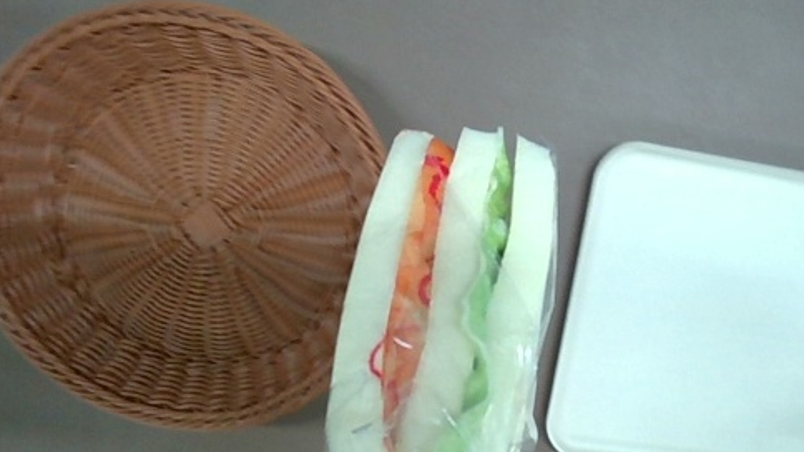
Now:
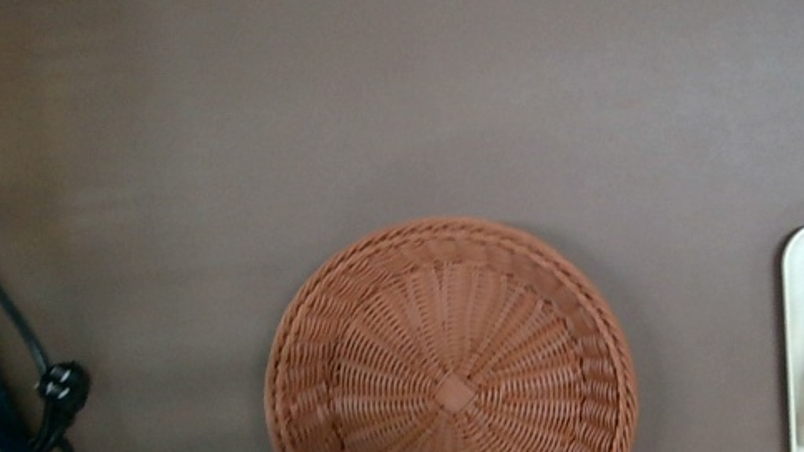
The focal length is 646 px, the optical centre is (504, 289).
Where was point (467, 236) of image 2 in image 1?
[248, 39]
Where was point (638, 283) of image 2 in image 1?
hidden
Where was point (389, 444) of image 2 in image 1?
[118, 264]
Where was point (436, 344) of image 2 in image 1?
[196, 164]
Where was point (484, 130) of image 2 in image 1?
out of view
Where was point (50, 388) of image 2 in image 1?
out of view
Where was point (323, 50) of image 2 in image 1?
out of view
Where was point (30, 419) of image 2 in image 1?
out of view
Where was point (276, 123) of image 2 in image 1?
out of view
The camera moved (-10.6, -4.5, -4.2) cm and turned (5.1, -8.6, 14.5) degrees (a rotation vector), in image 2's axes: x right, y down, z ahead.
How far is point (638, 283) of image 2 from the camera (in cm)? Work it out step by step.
Match in image 1: hidden, so can't triangulate
Depth by eye ≈ 54.6 cm
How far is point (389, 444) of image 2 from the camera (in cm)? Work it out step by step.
Match in image 1: (118, 264)
Lens distortion: small
Corrected for the turn = (118, 264) rotated by (-5.1, 8.6, -14.5) degrees = (249, 400)
Shift in x = 249 - 389 = -140 px
Pixels from centre = 249 - 504 = -255 px
Depth = (focal length · move right - pixels from centre · move ahead) / shift = (646 · (-10.6) - (-255) · (-4.2)) / (-140) = (-6847.6 - 1071) / (-140) = -7918.6 / (-140) = 56.6 cm
